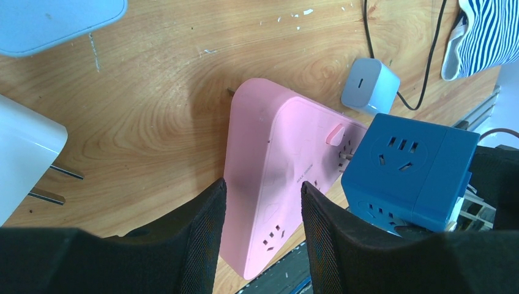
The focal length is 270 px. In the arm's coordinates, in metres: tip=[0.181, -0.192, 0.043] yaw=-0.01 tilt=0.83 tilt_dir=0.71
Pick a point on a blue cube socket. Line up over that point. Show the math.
Blue cube socket: pixel (406, 177)
Where the gripper would land: (262, 182)
Error right in the picture ≈ 0.064 m
Error up in the picture ≈ 0.004 m
Picture right, in the arm's axes = (cos(yaw), sin(yaw)) = (cos(-0.01), sin(-0.01)) = (1.000, -0.010)
Picture up, in the arm's axes = (-sin(yaw), cos(yaw)) = (0.010, 1.000)
Move = error right × picture right + error up × picture up = 0.064 × (1.000, -0.010) + 0.004 × (0.010, 1.000) = (0.064, 0.003) m
Goal = tip + move = (0.181, -0.192) + (0.064, 0.003) = (0.245, -0.189) m
Distance to move = √(0.064² + 0.003²) = 0.064 m
Lined up before moving (within 0.02 m)? 0.064 ≥ 0.02, so no
